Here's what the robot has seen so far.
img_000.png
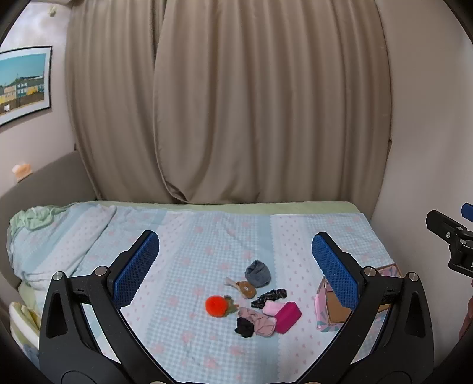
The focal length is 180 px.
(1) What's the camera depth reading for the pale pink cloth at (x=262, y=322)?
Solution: 44.2 cm
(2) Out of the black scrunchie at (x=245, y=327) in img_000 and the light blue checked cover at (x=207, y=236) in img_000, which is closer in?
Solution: the black scrunchie
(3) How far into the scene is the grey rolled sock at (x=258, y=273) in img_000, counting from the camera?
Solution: 58.7 cm
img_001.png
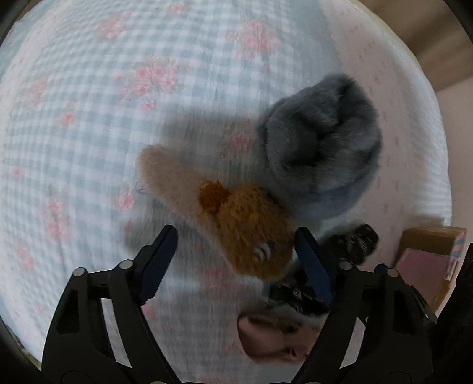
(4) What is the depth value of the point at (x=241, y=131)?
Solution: 13.2 cm
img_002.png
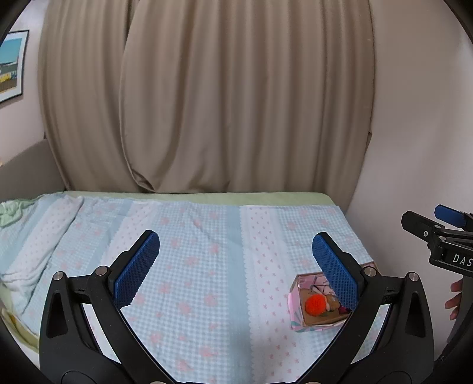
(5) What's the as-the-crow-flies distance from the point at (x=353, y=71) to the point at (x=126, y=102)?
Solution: 119.4 cm
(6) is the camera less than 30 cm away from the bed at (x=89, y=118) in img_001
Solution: yes
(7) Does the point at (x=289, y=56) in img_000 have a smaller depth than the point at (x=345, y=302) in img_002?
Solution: no
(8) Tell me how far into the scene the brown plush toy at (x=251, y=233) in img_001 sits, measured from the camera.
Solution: 9.9 cm
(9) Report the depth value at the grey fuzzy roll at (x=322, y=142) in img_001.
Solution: 8.8 cm
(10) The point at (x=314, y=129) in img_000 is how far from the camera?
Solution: 89.8 cm
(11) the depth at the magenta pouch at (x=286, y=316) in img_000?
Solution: 42.7 cm
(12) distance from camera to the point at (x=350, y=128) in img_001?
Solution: 8.0 cm
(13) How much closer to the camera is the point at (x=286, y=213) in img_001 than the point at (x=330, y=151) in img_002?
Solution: 84.6 cm
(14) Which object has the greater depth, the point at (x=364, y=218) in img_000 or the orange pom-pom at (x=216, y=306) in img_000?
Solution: the point at (x=364, y=218) in img_000
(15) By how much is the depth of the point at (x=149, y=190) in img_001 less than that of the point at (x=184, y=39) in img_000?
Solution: 59.6 cm
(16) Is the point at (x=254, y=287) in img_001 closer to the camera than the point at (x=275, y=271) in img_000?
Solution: yes
